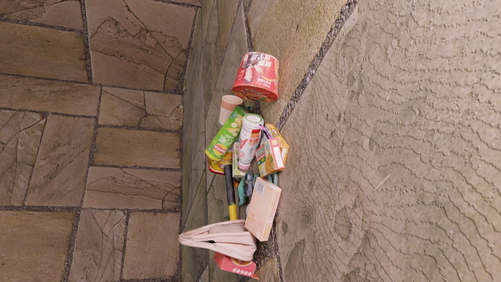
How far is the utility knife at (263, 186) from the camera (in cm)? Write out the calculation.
Edges: (256, 177), (261, 242)
Real span across the view ≈ 19.7 cm
Apparent span = √((261 - 256)² + (242 - 177)²) = 65 px
Focal length ≈ 360 px
Depth = focal length × real span / apparent span = 360 × 19.7 / 65 = 109.1 cm
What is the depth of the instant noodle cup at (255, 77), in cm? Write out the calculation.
Edges: (255, 51), (255, 101)
Real span across the view ≈ 14.2 cm
Apparent span = 101 - 51 = 50 px
Depth = focal length × real span / apparent span = 360 × 14.2 / 50 = 102.2 cm
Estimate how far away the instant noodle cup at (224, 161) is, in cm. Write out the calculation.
Edges: (232, 145), (210, 171)
Real span across the view ≈ 13.4 cm
Apparent span = √((232 - 210)² + (171 - 145)²) = 34 px
Depth = focal length × real span / apparent span = 360 × 13.4 / 34 = 141.9 cm
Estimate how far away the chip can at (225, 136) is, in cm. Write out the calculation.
Edges: (246, 107), (210, 158)
Real span across the view ≈ 22.4 cm
Apparent span = √((246 - 210)² + (158 - 107)²) = 62 px
Depth = focal length × real span / apparent span = 360 × 22.4 / 62 = 130.1 cm
